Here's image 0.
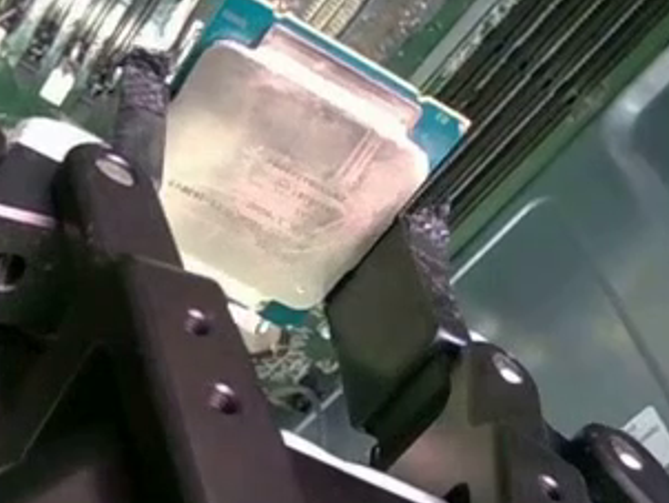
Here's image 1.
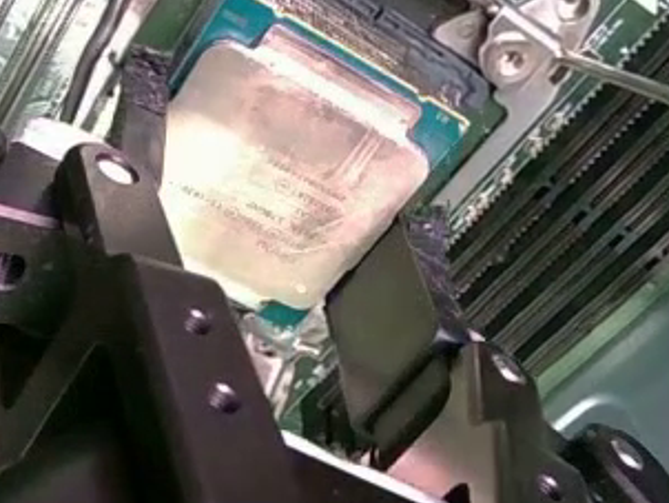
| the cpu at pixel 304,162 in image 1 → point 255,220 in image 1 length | 1.3 cm |
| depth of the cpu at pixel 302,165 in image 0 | 14.2 cm |
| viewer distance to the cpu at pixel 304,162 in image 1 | 14.3 cm |
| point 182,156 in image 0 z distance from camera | 13.9 cm |
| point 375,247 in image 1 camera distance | 15.4 cm |
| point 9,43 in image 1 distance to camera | 14.8 cm |
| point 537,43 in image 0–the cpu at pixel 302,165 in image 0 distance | 15.5 cm |
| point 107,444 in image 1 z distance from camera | 7.4 cm |
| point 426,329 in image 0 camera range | 13.3 cm |
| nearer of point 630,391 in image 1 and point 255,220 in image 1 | point 255,220 in image 1 |
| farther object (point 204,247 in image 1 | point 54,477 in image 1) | point 204,247 in image 1 |
